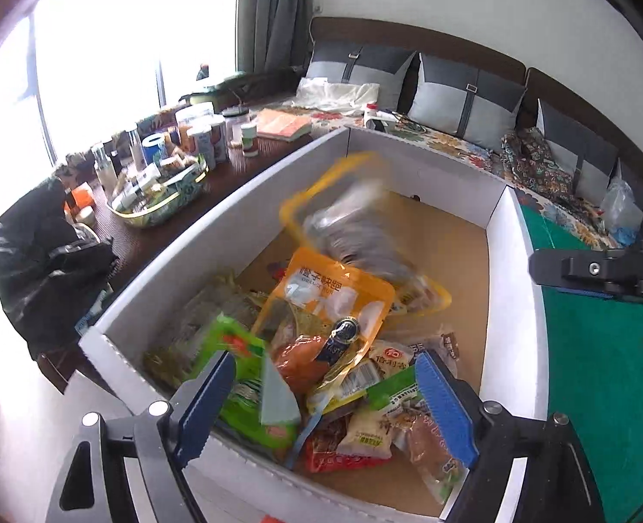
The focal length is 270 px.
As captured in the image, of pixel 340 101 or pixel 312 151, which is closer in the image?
pixel 312 151

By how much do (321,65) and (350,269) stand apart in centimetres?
146.6

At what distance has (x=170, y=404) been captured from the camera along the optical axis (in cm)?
6.6

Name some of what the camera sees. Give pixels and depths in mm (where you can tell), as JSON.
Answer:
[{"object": "green packet", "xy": [243, 352], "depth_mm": 183}, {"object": "green cloth", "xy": [588, 352]}, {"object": "white cardboard box", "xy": [234, 227], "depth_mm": 261}, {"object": "black bag", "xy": [49, 253]}, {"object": "yellow-edged bag", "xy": [346, 218]}, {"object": "orange pouch", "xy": [329, 296], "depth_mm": 221}]

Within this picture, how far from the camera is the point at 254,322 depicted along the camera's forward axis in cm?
21.6

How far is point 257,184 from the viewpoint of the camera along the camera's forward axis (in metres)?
0.273

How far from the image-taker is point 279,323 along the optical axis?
21.7 centimetres

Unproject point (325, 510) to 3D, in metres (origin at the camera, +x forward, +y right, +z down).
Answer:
(0.082, 0.001, 0.113)

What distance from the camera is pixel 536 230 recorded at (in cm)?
45.3

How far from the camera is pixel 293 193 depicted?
0.355 meters

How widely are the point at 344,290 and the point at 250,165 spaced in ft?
1.942

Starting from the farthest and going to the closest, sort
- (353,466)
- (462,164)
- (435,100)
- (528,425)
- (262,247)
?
(435,100), (462,164), (262,247), (353,466), (528,425)

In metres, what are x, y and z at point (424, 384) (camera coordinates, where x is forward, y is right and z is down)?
(0.095, 0.042, 0.050)

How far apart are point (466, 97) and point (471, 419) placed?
140.7cm

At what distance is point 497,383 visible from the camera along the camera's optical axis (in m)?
0.192

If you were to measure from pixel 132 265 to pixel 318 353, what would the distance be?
1.369ft

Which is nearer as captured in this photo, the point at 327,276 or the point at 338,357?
the point at 338,357

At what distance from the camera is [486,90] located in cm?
91.8
